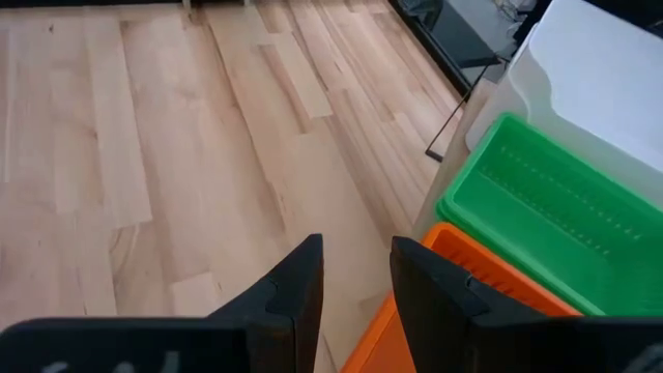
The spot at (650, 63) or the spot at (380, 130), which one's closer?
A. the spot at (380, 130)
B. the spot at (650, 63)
B
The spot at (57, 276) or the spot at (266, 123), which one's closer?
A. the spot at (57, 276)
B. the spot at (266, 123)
A
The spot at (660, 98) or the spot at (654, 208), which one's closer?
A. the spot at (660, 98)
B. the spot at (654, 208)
B
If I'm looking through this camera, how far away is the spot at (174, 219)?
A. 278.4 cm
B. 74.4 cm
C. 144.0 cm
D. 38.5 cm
D
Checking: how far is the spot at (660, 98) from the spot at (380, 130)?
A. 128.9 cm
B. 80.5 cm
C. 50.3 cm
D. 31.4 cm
D
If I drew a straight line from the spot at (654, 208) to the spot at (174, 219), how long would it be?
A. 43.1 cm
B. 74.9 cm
A
